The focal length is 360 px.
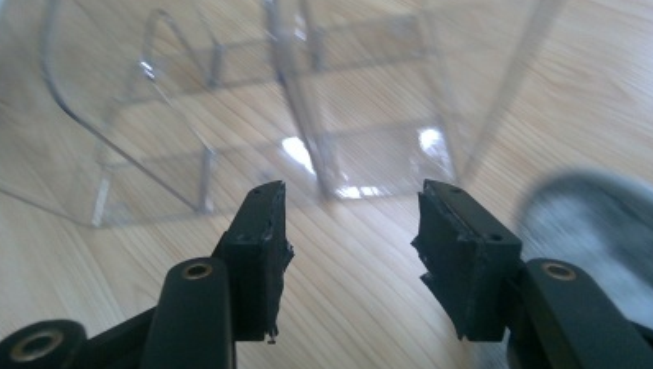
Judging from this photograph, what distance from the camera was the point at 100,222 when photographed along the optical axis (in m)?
0.232

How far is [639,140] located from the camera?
0.665 feet

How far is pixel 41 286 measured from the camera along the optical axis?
8.62 inches

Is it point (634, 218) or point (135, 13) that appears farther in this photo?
point (135, 13)

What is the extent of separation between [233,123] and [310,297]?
0.431ft

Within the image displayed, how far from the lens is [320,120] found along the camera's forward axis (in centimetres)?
24.0

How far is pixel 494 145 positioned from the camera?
0.703 feet

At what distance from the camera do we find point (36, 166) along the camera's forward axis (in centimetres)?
26.1

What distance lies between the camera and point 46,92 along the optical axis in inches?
11.57

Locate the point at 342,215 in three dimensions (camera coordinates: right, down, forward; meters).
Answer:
(0.009, 0.018, 0.209)

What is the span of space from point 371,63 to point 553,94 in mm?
118

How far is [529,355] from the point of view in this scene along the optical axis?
0.205ft

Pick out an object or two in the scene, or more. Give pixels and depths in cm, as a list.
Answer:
- dividers (304, 97): 25.0 cm

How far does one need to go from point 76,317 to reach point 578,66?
346 millimetres

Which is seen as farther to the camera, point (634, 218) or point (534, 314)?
point (634, 218)

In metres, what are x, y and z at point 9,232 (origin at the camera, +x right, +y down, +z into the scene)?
(-0.218, 0.033, 0.240)

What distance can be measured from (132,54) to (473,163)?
28.1cm

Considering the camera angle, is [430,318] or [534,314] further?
[430,318]
